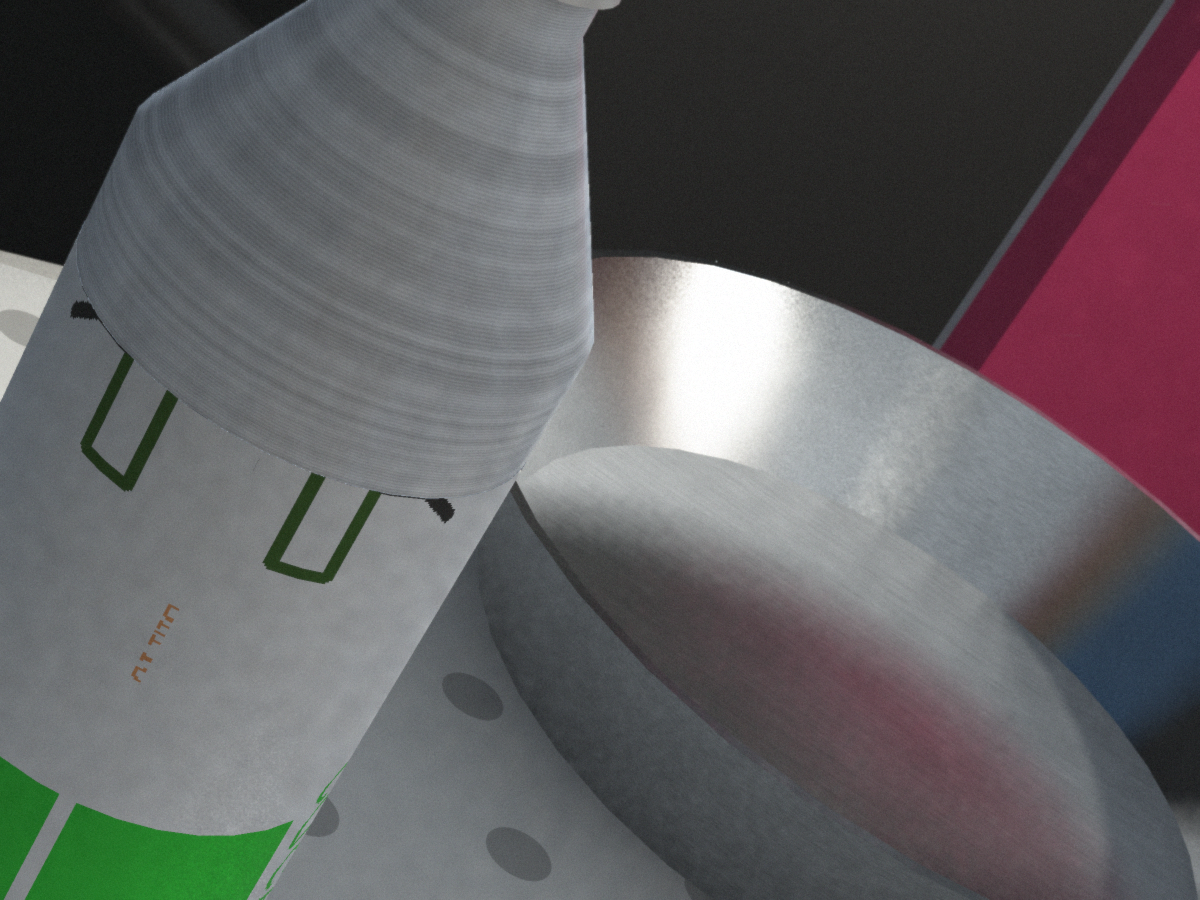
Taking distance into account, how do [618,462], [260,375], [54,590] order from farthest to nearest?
[618,462] > [54,590] > [260,375]

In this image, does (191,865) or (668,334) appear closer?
(191,865)

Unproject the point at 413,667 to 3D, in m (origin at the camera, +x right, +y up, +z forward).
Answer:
(-0.038, -0.044, 0.507)

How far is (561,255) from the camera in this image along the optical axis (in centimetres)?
32.8

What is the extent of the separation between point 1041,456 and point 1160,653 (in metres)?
0.061

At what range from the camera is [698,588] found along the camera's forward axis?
58.3cm

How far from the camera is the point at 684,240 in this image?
1000 mm

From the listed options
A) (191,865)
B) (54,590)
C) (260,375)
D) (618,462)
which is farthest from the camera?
(618,462)

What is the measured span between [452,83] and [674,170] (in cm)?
66.9

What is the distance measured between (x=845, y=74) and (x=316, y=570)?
2.225 ft

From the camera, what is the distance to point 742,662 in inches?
22.26

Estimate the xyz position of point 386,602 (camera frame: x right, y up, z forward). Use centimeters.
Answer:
(-2.9, -2.1, 34.0)

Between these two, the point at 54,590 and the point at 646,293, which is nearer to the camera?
the point at 54,590

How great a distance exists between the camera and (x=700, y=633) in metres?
0.567

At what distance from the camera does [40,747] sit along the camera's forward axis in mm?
344

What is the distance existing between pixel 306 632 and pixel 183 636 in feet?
0.054

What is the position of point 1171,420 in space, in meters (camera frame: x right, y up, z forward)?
(0.404, 0.021, 1.755)

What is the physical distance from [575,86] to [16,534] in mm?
98

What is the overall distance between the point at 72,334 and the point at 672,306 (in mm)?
310

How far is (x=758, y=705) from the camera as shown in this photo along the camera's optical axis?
1.816 ft

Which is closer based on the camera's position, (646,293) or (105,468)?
(105,468)

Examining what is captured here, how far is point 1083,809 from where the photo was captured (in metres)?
0.588

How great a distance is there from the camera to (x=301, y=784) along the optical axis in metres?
0.360
